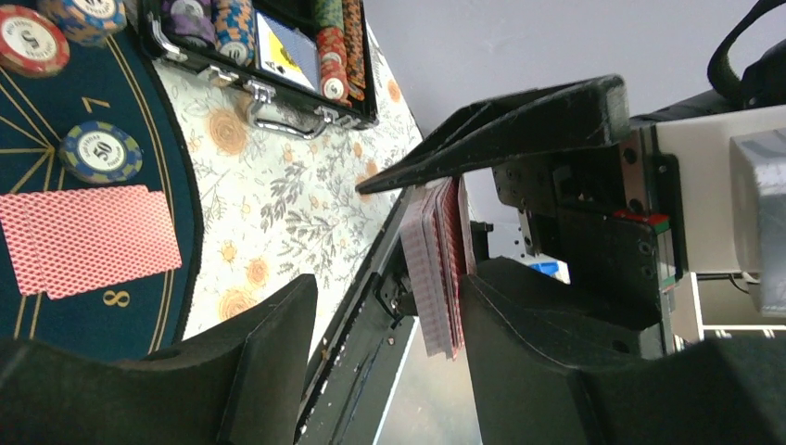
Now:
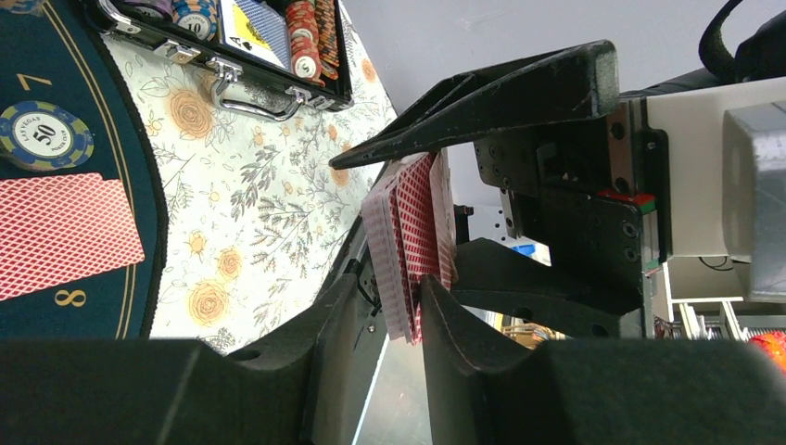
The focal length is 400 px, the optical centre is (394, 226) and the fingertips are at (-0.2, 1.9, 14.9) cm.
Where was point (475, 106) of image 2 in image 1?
[494, 134]
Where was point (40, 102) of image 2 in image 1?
[100, 122]
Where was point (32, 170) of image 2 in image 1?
[91, 182]
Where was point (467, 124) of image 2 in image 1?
[487, 151]
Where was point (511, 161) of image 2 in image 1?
[528, 183]
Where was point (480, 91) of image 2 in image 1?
[499, 120]
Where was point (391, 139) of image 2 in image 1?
[415, 166]
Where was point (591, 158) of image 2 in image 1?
[606, 179]
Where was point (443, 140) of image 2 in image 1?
[464, 166]
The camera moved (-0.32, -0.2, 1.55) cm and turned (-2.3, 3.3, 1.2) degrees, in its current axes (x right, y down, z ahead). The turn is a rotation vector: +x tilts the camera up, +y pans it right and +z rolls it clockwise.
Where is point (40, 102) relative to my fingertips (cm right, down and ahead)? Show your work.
Same point in image 1: (100, 122)
Lens distortion: small
Without the rotation = (100, 122) rotated by (2.3, -3.3, -1.2) degrees = (57, 106)
Disparity in x = 57 - 40 = 17 px
Pixels from centre = 57 - 394 = -337 px
Depth = (focal length * move right - pixels from centre * move ahead) / disparity = (400 * (-0.32) - (-337) * 1.55) / 17 = (-128 - (-522.35)) / 17 = 394.35 / 17 = 23.2 cm
Right of the camera ≈ -20.9 cm
Down from the camera ≈ -7.3 cm
Offset = (right, down, depth) - fingertips = (-20.9, -7.3, 23.2) - (-0.2, 1.9, 14.9) = (-20.7, -9.2, 8.3) cm
Is that point where the fingertips would close? no
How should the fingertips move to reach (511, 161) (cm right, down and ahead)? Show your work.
Same point in image 1: (528, 183)
Lens distortion: small
Without the rotation = (528, 183) rotated by (2.3, -3.3, -1.2) degrees = (502, 165)
Disparity in x = 502 - 511 = -9 px, too small to triangulate
Estimated depth ≈ 19.4 cm
Right of the camera = (x - centre x) * depth / focal length = (511 - 394) * 19.4 / 400 = 5.7 cm
Down from the camera = (y - centre y) * depth / focal length = (161 - 226) * 19.4 / 400 = -3.2 cm
Offset = (right, down, depth) - fingertips = (5.7, -3.2, 19.4) - (-0.2, 1.9, 14.9) = (5.9, -5.1, 4.5) cm
Is that point where the fingertips would close? no
